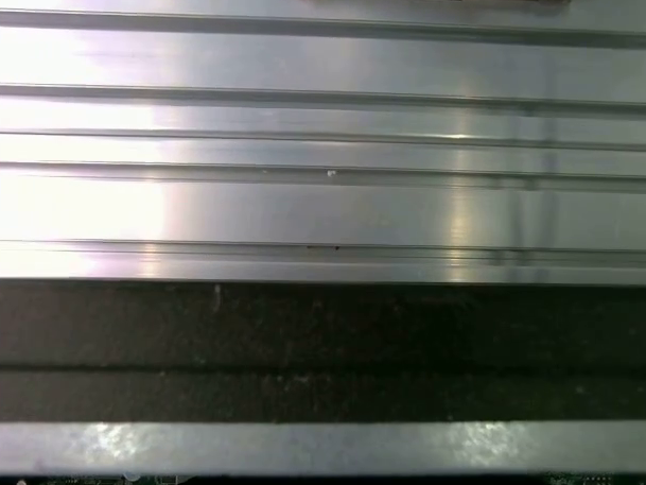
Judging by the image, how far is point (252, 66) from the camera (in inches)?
8.77

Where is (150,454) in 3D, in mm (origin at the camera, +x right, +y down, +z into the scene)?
(-16, 20, 39)

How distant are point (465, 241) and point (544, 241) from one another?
1.71 inches

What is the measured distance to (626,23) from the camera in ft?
0.754

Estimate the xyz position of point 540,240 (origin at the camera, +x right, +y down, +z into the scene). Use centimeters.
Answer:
(11.8, -0.1, 22.6)

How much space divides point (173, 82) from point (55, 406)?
21.4 centimetres

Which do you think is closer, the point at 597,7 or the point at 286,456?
the point at 286,456

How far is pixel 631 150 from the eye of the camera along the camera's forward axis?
22.9 centimetres

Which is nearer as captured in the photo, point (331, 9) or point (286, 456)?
point (286, 456)

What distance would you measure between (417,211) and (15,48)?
0.747ft

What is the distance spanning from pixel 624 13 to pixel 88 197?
0.305 metres

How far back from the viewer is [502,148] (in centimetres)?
22.8

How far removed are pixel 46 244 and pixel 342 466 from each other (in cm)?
23.2

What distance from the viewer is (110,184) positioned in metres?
0.220

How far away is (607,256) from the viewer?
0.224 meters

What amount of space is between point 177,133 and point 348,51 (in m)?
0.100

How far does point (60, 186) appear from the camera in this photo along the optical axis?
21.9 cm

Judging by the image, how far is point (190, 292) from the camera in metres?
0.039

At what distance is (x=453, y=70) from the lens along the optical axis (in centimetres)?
22.7

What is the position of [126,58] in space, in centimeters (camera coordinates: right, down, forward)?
(-10.3, -9.6, 22.0)
